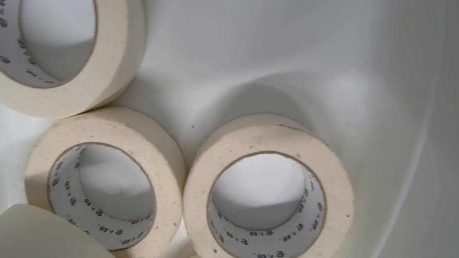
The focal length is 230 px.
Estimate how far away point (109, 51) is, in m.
0.145
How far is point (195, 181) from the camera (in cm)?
16.3
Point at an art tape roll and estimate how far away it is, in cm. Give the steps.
Pixel: (302, 242)
Edge pixels: (197, 153), (334, 252)
Size in the image = sqrt((334 - 197)^2 + (252 - 153)^2) = 169 px
True size: about 12.0 cm
Distance from the camera = focal length * true size / size in the image = 230 * 12.0 / 169 = 16.3 cm
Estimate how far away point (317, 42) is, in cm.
16.5
